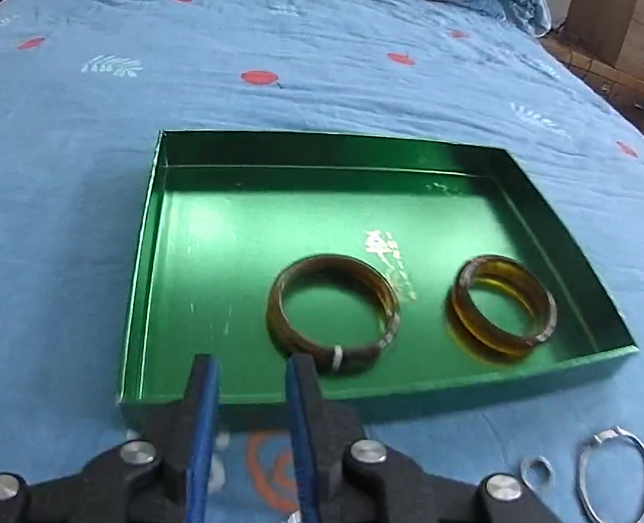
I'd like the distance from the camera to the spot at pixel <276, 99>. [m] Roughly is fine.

approx. 0.44 m

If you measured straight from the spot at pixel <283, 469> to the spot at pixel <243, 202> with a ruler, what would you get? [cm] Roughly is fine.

approx. 19 cm

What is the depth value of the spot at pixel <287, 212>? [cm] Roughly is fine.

approx. 31 cm

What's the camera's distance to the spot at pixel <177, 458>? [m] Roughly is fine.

approx. 0.07 m

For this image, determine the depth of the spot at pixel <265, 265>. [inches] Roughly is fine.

approx. 11 in

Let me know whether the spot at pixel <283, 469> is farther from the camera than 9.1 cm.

yes

